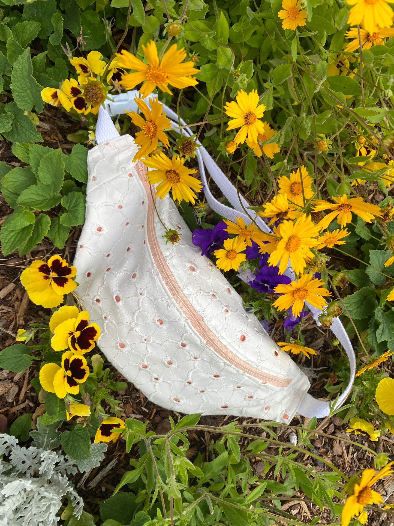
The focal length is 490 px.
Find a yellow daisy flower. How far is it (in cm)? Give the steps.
Location: (157, 69)
Opposite edges: (119, 65), (198, 70)
Size in the image = sqrt((198 - 119)**2 + (70 - 65)**2) = 79 px
Physical size ~ 5.6 cm
Depth = focal length * physical size / size in the image = 490 * 5.6 / 79 = 34.7 cm
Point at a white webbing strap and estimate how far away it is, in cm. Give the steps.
Location: (229, 214)
Opposite edges: (127, 93), (350, 390)
Size in the image = sqrt((350 - 127)**2 + (390 - 93)**2) = 371 px
Physical size ~ 40.1 cm
Depth = focal length * physical size / size in the image = 490 * 40.1 / 371 = 53.0 cm
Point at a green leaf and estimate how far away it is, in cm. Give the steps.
Location: (26, 84)
Opposite edges: (20, 55), (30, 110)
Size in the image = sqrt((30 - 20)**2 + (110 - 55)**2) = 56 px
Physical size ~ 5.7 cm
Depth = focal length * physical size / size in the image = 490 * 5.7 / 56 = 49.9 cm
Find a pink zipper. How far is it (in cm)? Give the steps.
Location: (186, 303)
Opposite edges: (136, 164), (278, 386)
Size in the image = sqrt((278 - 136)**2 + (386 - 164)**2) = 264 px
Physical size ~ 25.9 cm
Depth = focal length * physical size / size in the image = 490 * 25.9 / 264 = 48.1 cm
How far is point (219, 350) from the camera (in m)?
0.480
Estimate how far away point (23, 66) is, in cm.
48.6
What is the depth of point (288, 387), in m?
0.526
